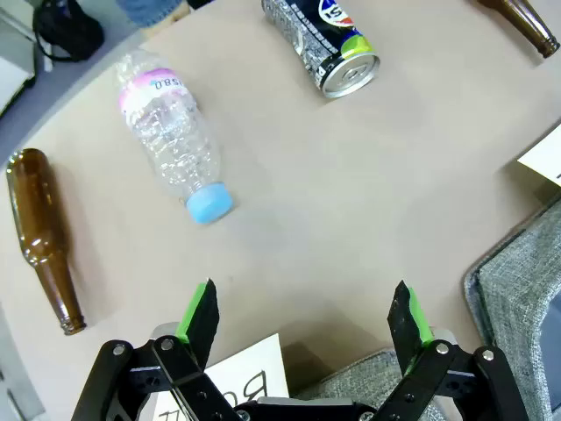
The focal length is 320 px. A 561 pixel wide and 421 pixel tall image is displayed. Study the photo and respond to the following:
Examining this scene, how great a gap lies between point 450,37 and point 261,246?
0.260 metres

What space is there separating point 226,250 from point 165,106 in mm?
124

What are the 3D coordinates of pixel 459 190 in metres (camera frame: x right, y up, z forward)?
(0.144, 0.019, 0.227)

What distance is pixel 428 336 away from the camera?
0.319 ft

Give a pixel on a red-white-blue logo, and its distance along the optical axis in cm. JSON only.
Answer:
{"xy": [334, 13], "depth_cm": 21.2}

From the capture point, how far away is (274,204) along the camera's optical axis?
249 millimetres

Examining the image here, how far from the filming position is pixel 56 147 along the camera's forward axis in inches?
11.56

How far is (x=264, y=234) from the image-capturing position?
9.77 inches

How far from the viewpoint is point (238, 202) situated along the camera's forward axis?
9.99 inches

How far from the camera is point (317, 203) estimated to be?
9.60 inches

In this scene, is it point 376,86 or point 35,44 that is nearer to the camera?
point 376,86

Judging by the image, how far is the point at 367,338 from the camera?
22.9 centimetres

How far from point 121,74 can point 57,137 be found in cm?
13.9

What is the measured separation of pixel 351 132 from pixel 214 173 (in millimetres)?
114

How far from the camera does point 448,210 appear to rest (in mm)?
227

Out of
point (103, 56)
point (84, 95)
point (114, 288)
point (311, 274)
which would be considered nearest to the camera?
point (311, 274)

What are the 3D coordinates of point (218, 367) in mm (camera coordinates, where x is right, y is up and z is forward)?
(-49, -121, 231)

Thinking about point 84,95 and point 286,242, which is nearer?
point 286,242
